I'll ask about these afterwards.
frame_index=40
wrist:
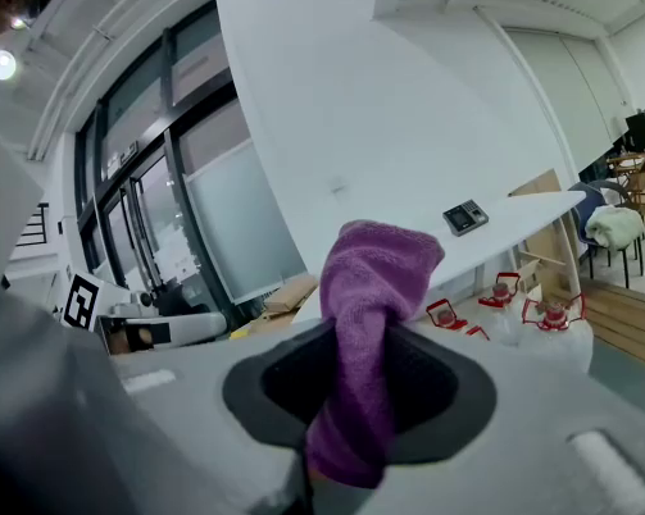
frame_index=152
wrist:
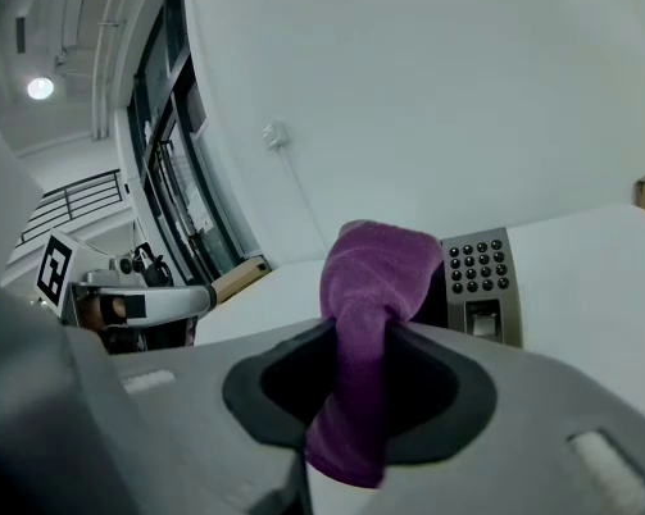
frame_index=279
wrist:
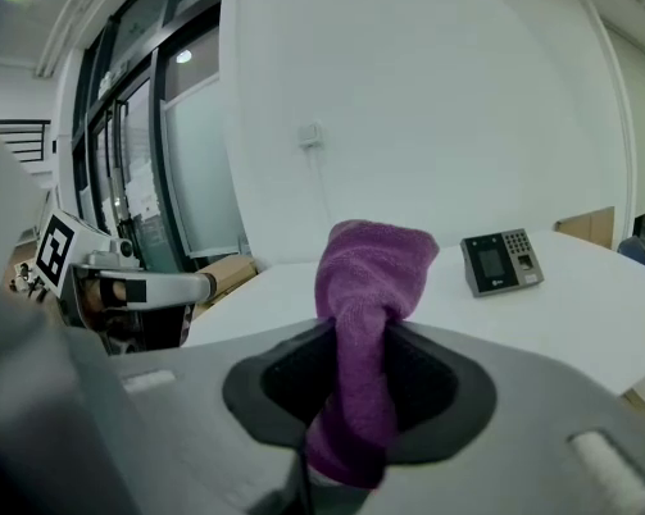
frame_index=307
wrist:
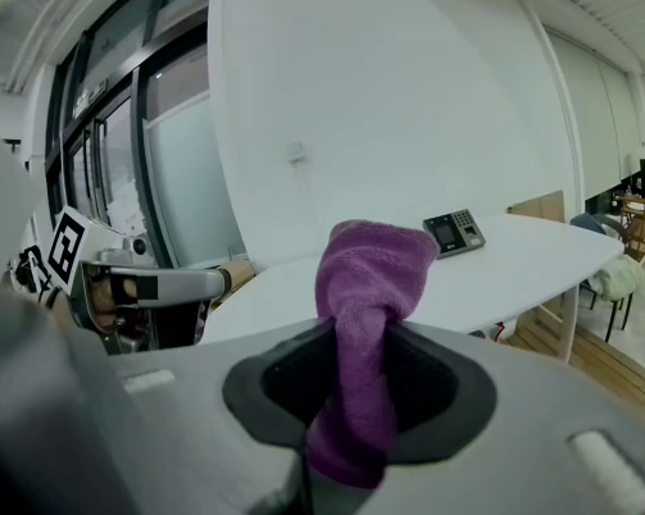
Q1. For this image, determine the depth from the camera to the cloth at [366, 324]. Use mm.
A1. 97 mm

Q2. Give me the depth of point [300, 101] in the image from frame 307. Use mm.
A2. 752 mm

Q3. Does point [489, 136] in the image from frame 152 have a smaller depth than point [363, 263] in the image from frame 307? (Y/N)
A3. N

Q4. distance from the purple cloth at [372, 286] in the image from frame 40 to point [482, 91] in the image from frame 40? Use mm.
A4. 1794 mm

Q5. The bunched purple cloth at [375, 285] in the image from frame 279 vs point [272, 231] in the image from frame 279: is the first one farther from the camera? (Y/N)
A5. N

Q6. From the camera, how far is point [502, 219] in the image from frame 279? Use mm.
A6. 607 mm

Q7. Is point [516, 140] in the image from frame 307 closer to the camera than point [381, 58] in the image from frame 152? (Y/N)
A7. N

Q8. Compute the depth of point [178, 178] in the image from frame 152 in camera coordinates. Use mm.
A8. 1990 mm

